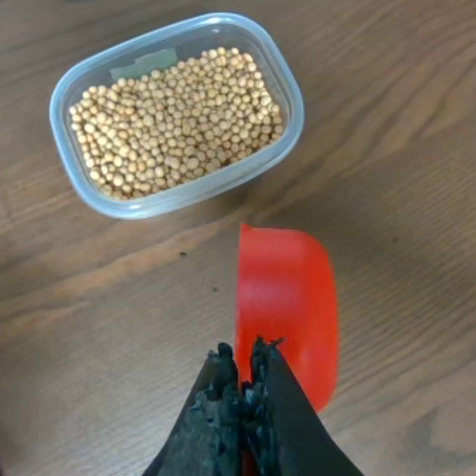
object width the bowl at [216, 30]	15.9 centimeters
